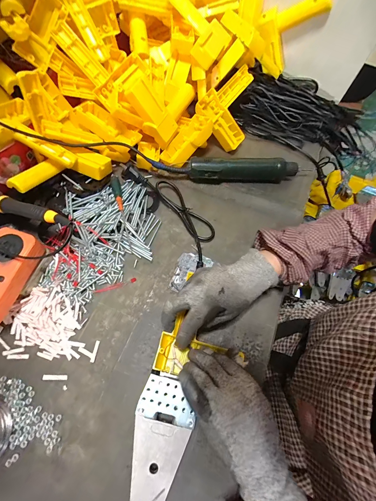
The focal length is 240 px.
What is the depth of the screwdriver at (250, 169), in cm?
46.7
